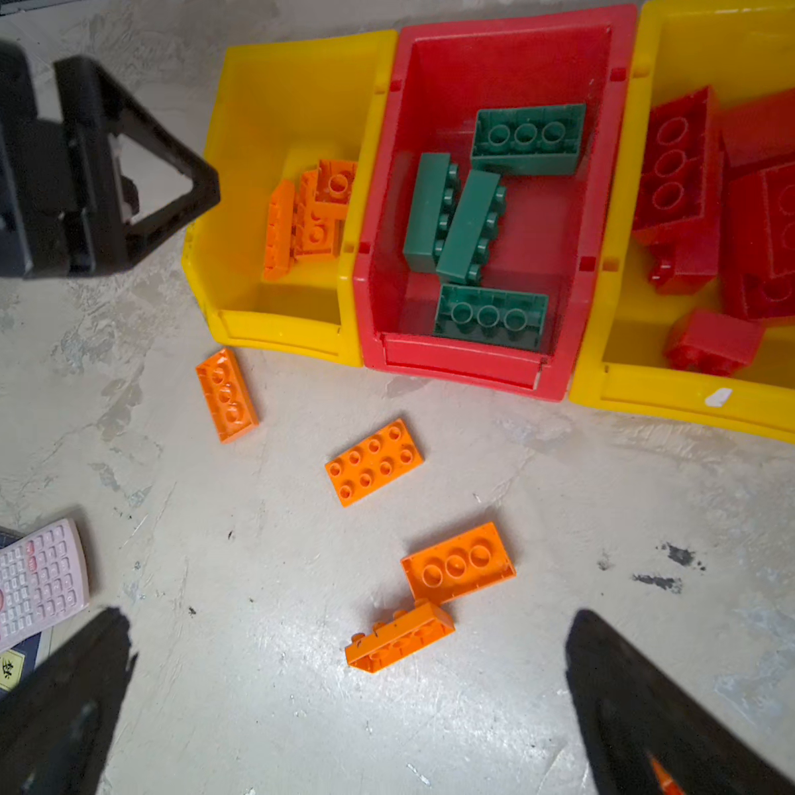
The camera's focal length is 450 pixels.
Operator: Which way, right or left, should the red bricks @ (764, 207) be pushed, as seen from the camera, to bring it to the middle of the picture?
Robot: left
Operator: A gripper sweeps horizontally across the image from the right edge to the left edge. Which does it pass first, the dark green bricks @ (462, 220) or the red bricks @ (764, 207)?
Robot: the red bricks
